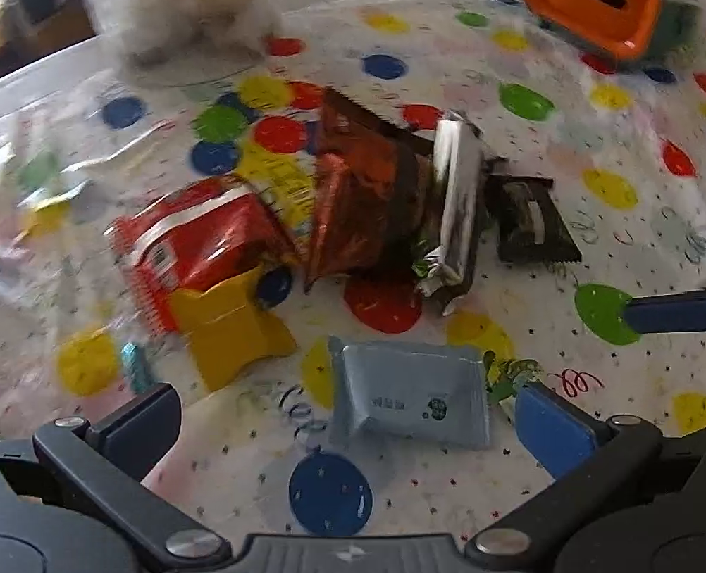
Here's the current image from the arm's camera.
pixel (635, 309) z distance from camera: 21.7 cm
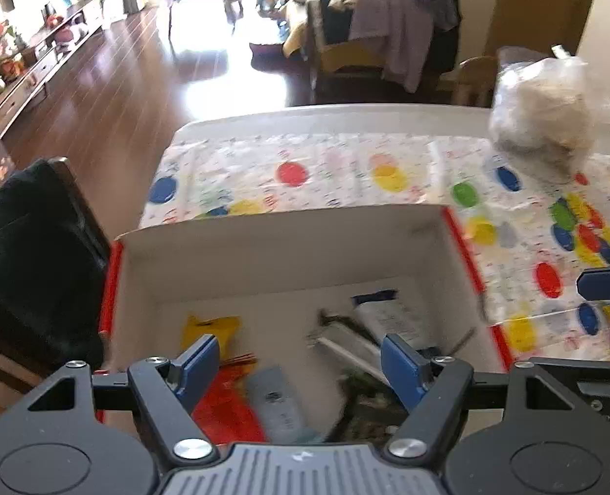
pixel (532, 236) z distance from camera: 41.8 cm
